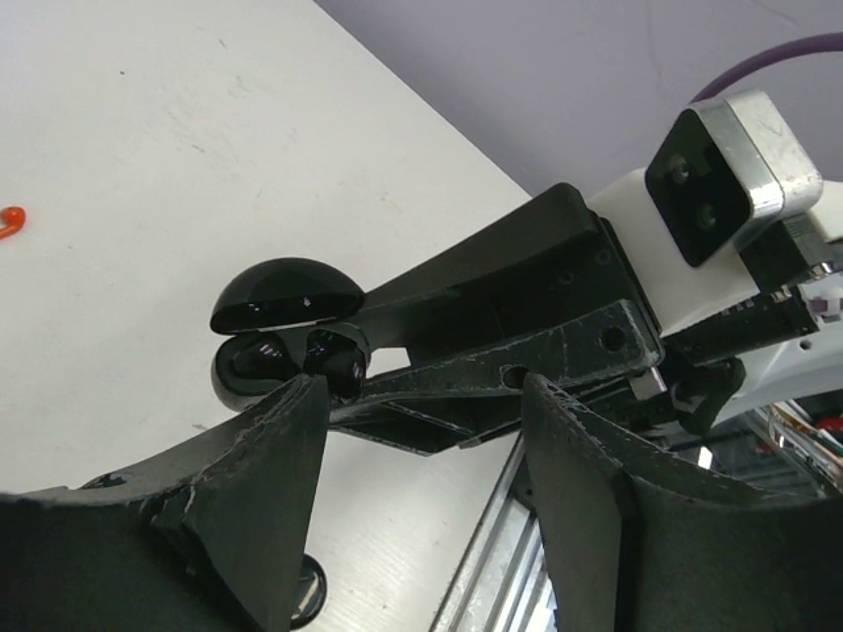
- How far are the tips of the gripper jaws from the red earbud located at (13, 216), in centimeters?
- Approximately 38.7 centimeters.
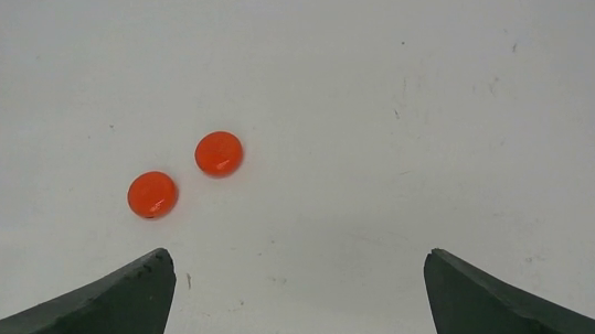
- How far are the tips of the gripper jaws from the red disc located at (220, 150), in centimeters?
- Approximately 30.5 centimeters.
